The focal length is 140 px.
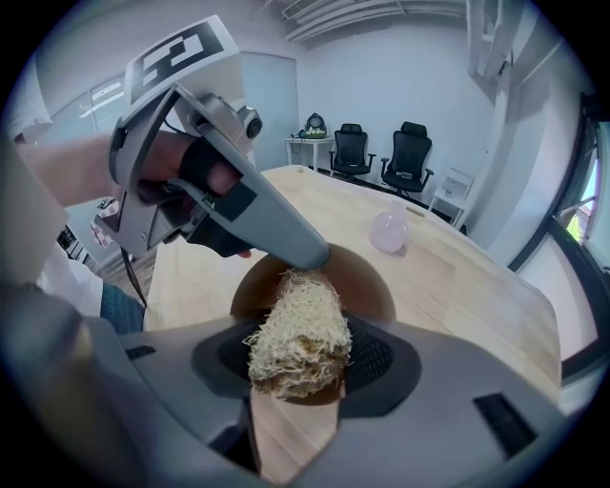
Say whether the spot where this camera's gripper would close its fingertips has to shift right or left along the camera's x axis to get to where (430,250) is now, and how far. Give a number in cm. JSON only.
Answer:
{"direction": "right", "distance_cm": 29.4}

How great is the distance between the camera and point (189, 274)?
0.782 feet

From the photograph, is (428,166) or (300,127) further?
(300,127)

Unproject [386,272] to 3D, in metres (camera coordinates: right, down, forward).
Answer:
(0.147, 0.055, 0.236)

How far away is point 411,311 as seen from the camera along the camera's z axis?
178mm

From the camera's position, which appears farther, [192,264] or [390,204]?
[390,204]

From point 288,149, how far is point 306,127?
705 mm

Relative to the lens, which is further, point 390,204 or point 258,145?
point 258,145

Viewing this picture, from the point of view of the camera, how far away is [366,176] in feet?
7.395

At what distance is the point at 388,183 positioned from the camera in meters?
1.602

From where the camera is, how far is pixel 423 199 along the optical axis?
173.7 cm

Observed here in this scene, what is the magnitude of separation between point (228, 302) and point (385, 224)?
1.031 ft

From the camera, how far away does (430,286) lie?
0.204m

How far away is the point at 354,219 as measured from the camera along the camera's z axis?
36.2 centimetres

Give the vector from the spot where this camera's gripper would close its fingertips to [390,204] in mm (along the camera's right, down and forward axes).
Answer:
(288, -175, 320)

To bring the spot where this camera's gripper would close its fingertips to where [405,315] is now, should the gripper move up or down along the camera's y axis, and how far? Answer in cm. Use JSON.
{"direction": "down", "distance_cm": 5.7}

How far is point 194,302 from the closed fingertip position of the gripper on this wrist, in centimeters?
20.5

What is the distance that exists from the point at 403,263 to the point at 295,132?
3.355 metres

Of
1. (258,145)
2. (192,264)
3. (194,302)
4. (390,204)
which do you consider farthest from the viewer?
(258,145)

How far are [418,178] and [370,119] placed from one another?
115.5cm

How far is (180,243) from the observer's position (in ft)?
1.018

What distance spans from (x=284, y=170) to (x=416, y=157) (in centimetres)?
189.4

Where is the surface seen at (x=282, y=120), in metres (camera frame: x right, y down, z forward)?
(-0.433, -2.357, 2.302)

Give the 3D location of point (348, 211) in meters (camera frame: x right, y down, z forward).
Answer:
(0.123, -0.086, 0.394)

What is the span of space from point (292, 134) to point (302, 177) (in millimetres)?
2705

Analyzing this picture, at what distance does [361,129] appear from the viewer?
183.4 cm

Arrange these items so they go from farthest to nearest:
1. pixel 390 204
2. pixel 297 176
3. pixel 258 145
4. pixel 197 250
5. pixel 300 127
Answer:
1. pixel 300 127
2. pixel 258 145
3. pixel 297 176
4. pixel 390 204
5. pixel 197 250
